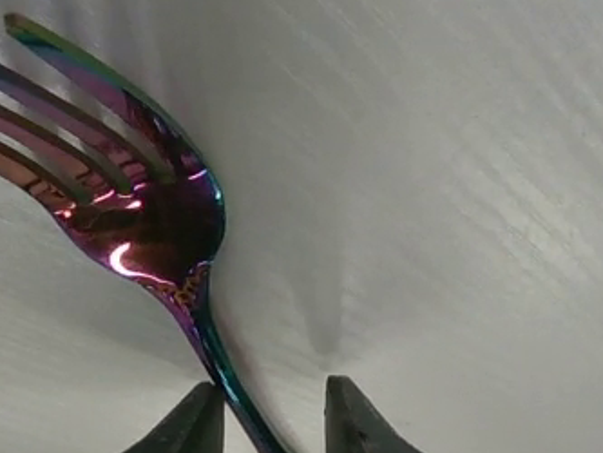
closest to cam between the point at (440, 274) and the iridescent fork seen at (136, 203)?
iridescent fork seen at (136, 203)
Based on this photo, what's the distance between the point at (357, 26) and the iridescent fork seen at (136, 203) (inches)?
1.7
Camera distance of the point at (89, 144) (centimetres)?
10.4
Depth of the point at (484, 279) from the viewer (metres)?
0.138
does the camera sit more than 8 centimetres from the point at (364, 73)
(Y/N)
Y
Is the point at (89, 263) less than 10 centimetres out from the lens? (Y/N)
N
